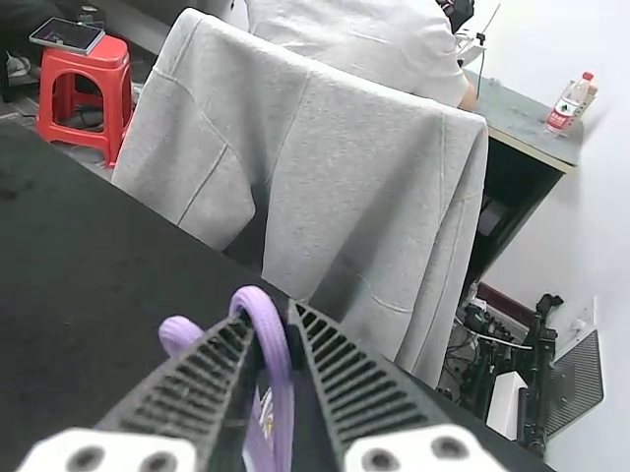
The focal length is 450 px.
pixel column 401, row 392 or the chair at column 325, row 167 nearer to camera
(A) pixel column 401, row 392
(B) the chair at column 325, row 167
(A) pixel column 401, row 392
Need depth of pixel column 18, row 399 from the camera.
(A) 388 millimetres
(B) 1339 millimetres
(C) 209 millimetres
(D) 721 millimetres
(A) 388 millimetres
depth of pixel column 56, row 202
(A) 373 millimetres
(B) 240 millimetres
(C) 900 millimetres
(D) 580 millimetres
(D) 580 millimetres
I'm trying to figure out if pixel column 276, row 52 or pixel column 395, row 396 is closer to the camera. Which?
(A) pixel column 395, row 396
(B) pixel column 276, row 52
(A) pixel column 395, row 396
